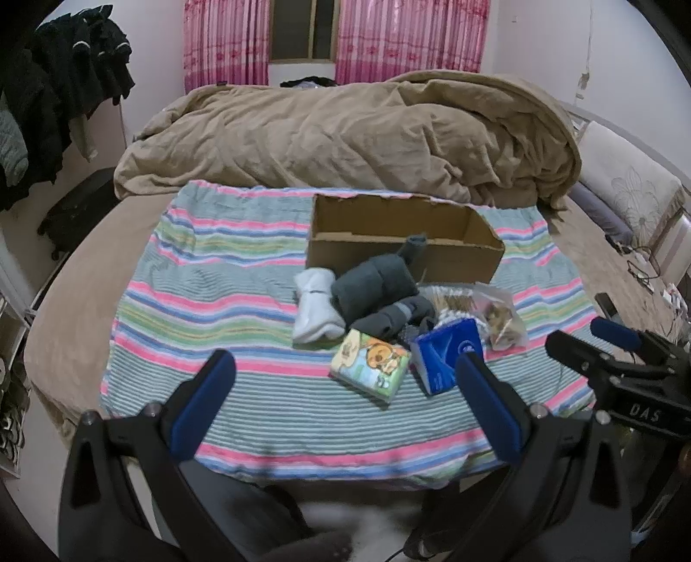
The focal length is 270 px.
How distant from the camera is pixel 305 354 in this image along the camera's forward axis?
255 millimetres

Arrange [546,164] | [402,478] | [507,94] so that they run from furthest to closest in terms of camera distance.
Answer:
[546,164] → [507,94] → [402,478]

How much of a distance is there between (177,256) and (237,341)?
0.214 metres

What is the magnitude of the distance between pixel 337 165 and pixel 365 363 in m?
0.405

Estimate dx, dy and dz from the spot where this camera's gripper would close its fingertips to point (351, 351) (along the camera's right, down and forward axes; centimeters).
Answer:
(0.7, 3.0, 10.5)

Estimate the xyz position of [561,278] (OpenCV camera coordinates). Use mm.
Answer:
(420, -3, 383)

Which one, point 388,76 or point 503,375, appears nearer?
point 503,375

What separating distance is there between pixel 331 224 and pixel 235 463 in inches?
13.39

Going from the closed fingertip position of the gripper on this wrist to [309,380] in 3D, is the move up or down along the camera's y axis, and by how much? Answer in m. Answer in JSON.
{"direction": "down", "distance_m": 0.060}

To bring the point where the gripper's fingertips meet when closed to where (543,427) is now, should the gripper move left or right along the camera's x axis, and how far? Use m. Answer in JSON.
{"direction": "right", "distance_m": 0.061}

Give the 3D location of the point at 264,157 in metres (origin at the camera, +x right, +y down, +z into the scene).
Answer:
(-0.165, -0.255, 0.494)

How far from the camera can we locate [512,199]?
557mm

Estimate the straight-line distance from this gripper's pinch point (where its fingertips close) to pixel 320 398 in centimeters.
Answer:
12.1

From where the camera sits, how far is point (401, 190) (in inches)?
19.70

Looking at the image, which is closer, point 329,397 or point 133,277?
point 329,397

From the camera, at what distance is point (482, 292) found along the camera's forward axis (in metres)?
0.292

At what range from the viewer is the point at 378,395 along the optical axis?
0.216 m

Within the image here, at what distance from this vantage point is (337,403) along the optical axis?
223 millimetres

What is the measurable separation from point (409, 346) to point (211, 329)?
8.84 inches

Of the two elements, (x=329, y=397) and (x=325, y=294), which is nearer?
(x=329, y=397)

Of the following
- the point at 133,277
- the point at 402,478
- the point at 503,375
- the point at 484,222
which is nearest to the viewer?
the point at 402,478

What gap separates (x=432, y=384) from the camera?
0.225 meters

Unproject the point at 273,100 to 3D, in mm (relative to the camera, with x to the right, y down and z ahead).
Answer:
(-203, -516, 614)

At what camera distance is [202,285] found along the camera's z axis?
0.321 meters

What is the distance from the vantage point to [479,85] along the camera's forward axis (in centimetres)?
40.7

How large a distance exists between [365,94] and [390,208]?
1.464ft

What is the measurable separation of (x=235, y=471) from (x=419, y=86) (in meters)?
0.801
